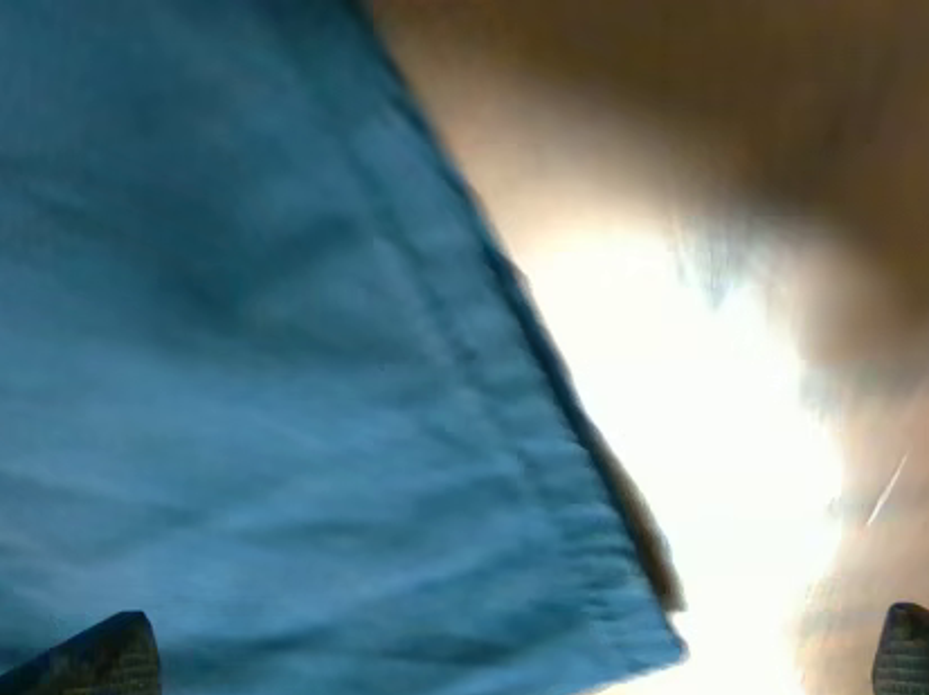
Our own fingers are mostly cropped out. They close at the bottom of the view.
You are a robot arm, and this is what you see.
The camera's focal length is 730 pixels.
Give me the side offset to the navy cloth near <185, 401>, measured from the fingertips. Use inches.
left by 2.6 in

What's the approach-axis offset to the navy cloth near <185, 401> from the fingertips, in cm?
6.2 cm

